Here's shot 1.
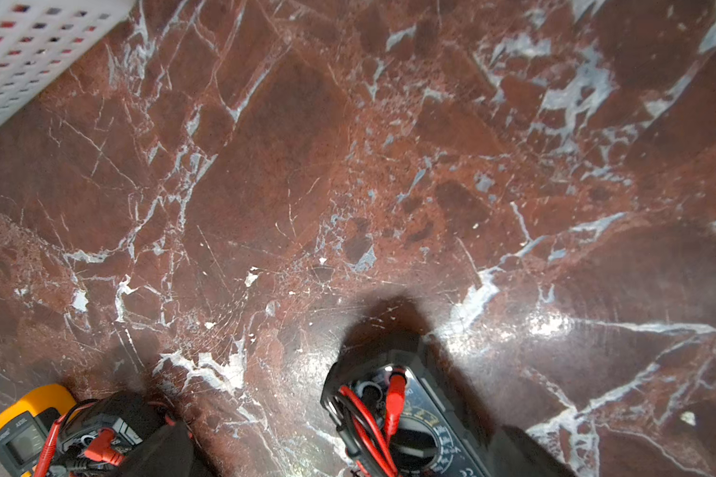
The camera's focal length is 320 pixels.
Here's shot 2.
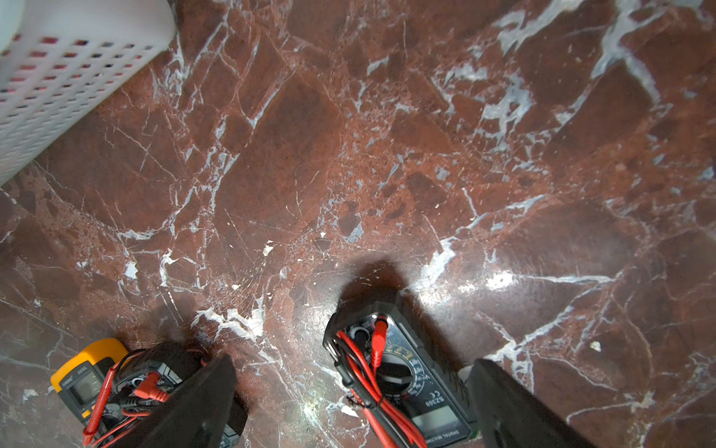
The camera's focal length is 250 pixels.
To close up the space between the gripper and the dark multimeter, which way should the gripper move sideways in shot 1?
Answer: Left
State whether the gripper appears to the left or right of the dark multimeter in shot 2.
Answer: Right
